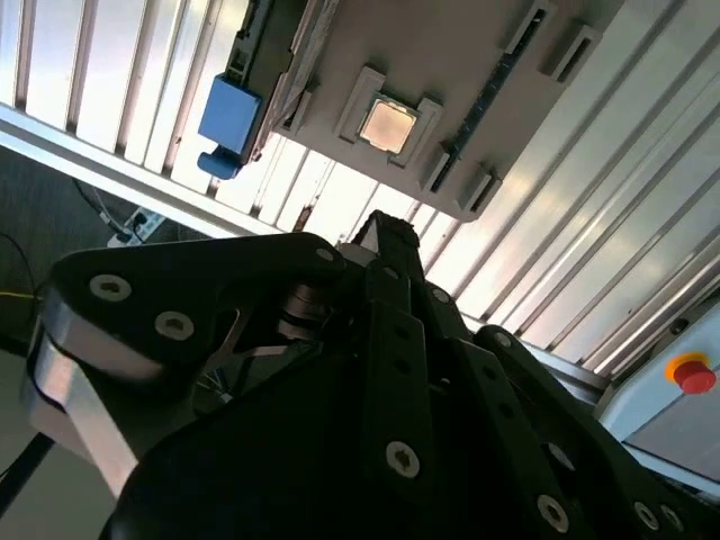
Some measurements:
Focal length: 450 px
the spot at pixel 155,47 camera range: 32.6 centimeters
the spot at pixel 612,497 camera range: 8.6 centimeters
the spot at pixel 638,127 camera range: 33.7 centimeters
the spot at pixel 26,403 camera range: 8.6 centimeters
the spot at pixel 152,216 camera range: 131.1 centimeters
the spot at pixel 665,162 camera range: 34.9 centimeters
